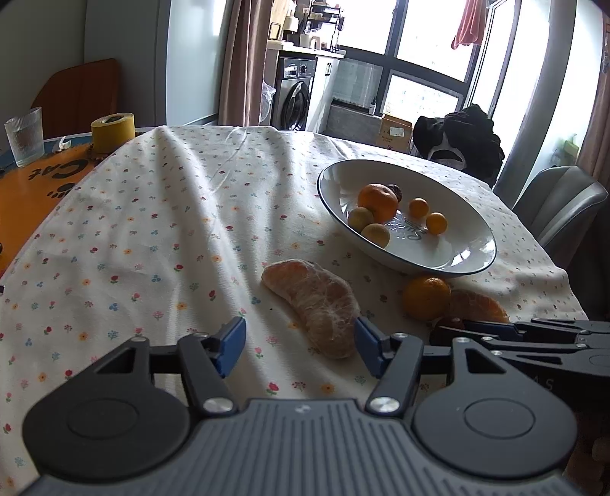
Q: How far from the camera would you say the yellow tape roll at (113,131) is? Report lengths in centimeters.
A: 35.5 cm
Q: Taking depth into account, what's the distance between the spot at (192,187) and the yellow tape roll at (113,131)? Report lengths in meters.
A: 0.241 m
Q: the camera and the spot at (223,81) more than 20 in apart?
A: Yes
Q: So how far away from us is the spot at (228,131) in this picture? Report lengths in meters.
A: 0.473 m
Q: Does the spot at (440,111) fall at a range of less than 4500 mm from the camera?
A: Yes
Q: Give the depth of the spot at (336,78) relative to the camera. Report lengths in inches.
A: 98.8 in
